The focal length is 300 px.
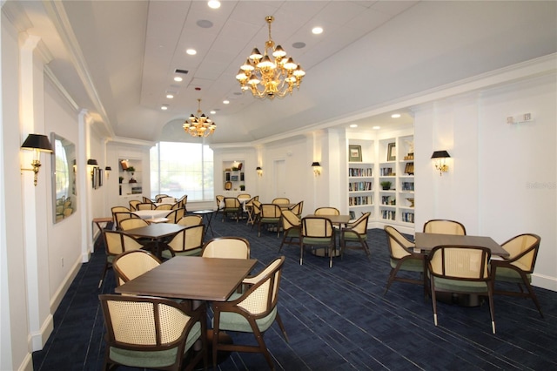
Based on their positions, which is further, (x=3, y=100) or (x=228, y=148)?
(x=228, y=148)

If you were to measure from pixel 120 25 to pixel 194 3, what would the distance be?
3.43 feet

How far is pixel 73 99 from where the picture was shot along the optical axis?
17.4 ft

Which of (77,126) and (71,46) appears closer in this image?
(71,46)

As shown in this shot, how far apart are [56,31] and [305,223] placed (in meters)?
4.34

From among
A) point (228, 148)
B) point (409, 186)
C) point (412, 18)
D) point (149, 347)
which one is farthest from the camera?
point (228, 148)

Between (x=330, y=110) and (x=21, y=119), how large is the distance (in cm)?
648

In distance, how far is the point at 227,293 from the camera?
2.27 meters

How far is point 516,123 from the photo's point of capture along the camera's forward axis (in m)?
4.63

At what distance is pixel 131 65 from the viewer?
5.89 m

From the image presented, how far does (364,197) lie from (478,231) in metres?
4.31

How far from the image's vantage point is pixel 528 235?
3674 mm

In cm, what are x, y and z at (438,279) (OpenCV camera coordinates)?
(181, 107, 341)

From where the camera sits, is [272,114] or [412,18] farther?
[272,114]

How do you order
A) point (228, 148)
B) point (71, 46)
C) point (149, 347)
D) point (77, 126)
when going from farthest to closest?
point (228, 148) > point (77, 126) > point (71, 46) > point (149, 347)

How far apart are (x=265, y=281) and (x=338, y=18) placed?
4000 mm

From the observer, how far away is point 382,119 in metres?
7.49

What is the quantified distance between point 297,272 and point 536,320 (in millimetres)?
3156

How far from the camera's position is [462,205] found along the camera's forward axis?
5383 millimetres

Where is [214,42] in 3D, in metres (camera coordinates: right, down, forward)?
(-1.12, -2.52, 5.30)

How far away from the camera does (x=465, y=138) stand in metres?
5.30

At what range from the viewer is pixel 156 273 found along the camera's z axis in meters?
2.75

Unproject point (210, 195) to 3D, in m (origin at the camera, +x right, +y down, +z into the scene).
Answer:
(-3.44, 0.50, 15.18)
